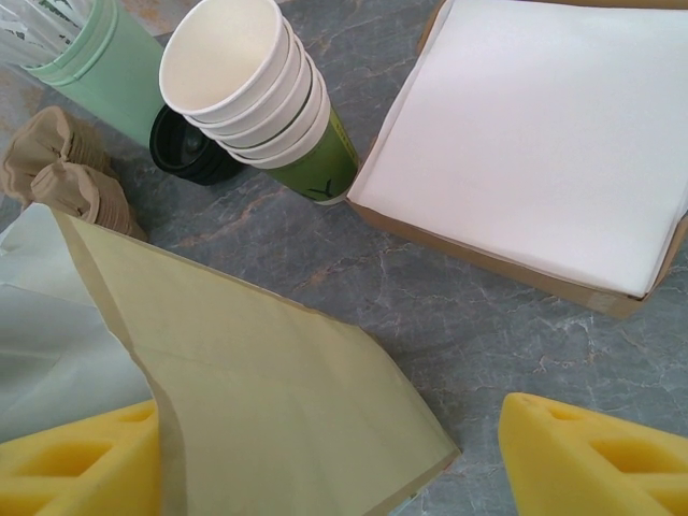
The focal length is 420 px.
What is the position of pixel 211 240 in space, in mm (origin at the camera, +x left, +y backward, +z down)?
(143, -439, -15)

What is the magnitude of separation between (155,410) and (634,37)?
361mm

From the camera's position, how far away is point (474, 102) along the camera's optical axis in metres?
0.32

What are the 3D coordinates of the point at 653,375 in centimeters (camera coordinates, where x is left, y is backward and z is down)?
(-19.5, -26.6, 7.7)

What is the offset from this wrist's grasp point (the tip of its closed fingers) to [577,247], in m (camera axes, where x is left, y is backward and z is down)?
(-0.143, -0.167, -0.039)

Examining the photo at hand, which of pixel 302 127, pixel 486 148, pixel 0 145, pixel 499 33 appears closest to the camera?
pixel 302 127

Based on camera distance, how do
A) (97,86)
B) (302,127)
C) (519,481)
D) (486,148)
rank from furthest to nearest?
(97,86) > (486,148) > (302,127) > (519,481)

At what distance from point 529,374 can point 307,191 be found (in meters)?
0.22

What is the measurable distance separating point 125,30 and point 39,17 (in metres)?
0.08

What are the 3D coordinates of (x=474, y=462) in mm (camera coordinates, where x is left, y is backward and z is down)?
(-87, -289, 144)

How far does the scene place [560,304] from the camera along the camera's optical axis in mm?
298

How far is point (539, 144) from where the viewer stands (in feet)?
0.96

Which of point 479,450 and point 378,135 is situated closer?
point 479,450

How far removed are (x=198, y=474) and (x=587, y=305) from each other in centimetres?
27.9

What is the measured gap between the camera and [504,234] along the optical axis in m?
0.28

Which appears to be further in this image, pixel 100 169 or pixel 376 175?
pixel 100 169

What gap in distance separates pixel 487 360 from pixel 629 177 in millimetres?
153

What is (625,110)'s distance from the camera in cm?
27.7

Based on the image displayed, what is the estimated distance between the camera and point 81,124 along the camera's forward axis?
0.48 metres

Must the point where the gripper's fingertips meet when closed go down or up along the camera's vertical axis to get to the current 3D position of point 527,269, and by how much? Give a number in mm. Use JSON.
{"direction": "up", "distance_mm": 26}

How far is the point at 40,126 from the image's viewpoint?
48.7 cm

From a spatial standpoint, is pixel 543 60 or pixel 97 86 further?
pixel 97 86

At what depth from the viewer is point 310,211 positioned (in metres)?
0.40

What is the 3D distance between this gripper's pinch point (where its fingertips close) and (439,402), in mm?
237

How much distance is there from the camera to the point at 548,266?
263 millimetres

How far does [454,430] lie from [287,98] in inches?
9.97

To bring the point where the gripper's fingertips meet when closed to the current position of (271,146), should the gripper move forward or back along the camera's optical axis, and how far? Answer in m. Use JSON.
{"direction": "forward", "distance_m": 0.190}
